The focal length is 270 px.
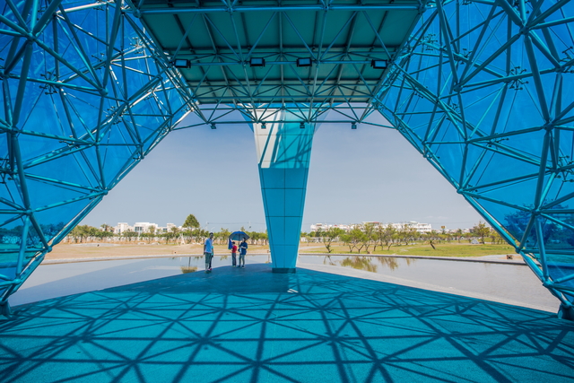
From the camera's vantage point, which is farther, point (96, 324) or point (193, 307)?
point (193, 307)

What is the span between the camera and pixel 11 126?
322 inches

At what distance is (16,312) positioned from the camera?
32.5 feet

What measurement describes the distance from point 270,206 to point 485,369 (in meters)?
16.1

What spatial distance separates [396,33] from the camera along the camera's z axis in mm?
13047

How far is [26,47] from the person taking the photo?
6.87m

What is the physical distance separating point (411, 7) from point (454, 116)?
254 inches

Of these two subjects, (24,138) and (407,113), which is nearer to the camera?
(24,138)

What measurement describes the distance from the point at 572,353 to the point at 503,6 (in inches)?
349

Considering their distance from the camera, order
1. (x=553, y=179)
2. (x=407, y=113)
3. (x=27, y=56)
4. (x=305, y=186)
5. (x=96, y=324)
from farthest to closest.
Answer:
(x=305, y=186)
(x=407, y=113)
(x=553, y=179)
(x=96, y=324)
(x=27, y=56)

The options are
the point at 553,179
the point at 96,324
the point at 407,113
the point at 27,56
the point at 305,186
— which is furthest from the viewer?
the point at 305,186

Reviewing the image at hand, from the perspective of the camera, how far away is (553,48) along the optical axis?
7.89 m

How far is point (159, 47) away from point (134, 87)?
363cm

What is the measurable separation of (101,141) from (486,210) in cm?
2073

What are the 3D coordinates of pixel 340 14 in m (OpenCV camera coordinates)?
(2.41, -7.99, 12.00)

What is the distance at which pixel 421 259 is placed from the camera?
127ft

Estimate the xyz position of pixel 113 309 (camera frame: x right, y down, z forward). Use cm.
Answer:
(-665, 453, 1016)

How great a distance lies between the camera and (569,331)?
844cm

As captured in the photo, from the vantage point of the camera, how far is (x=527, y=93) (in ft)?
37.3

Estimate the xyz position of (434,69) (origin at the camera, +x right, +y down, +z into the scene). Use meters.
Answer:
(8.79, -7.27, 15.80)

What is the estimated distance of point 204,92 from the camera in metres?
18.8

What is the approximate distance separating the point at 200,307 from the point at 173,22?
1257 centimetres

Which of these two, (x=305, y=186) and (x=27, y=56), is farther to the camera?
(x=305, y=186)
